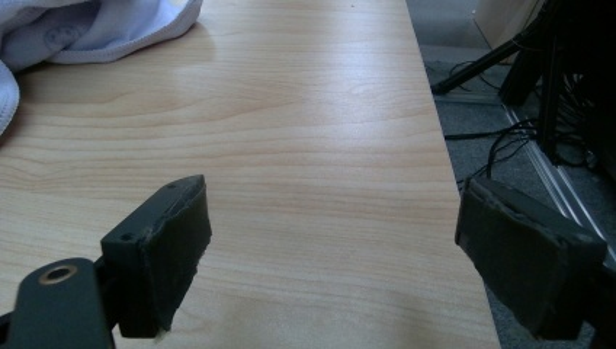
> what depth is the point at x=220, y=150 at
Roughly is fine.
Its depth is about 0.17 meters.
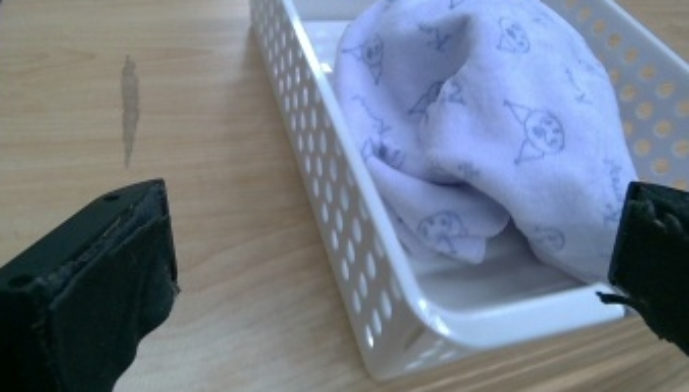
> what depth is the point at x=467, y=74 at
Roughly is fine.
Its depth is about 0.19 meters.
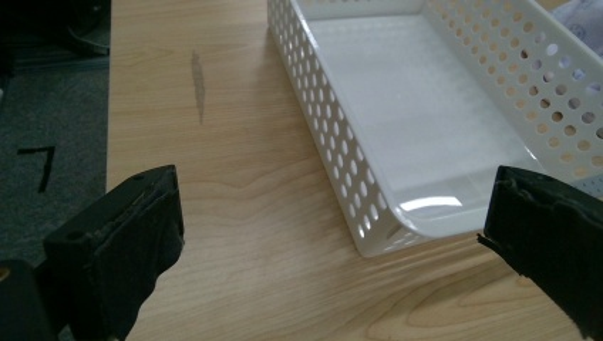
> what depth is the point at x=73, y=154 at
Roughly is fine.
Its depth is about 0.93 meters.
